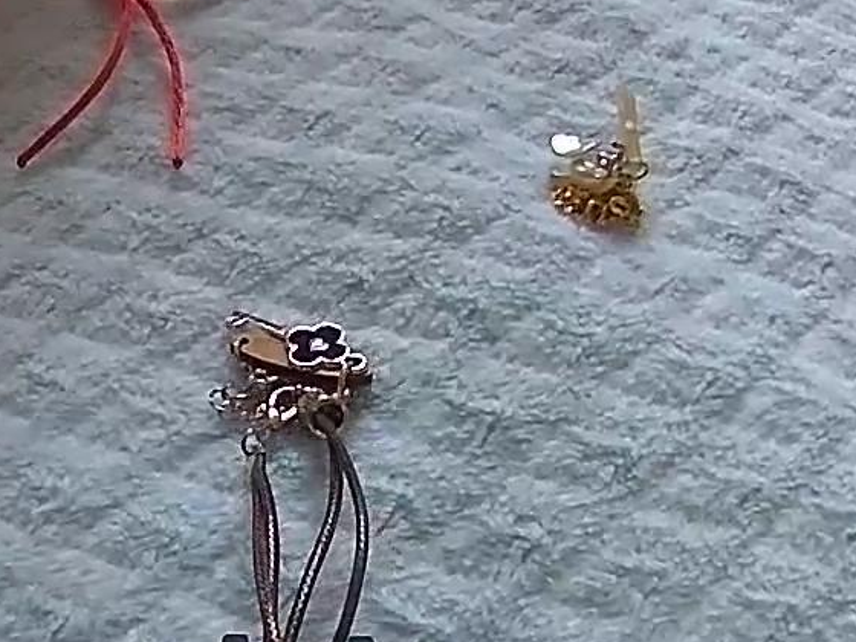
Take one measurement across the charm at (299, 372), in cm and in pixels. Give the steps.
Real size ≈ 2.4 cm
Edge pixels: (239, 367), (371, 380)
Apparent size = √((371 - 239)² + (380 - 367)²) = 133 px
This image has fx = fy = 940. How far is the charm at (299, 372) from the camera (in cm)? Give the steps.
Depth = focal length × real size / apparent size = 940 × 2.4 / 133 = 17.0 cm
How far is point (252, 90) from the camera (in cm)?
20.0
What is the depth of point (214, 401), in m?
0.165
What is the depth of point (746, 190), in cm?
17.4
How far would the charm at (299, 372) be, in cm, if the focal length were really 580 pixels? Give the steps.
Depth = focal length × real size / apparent size = 580 × 2.4 / 133 = 10.5 cm
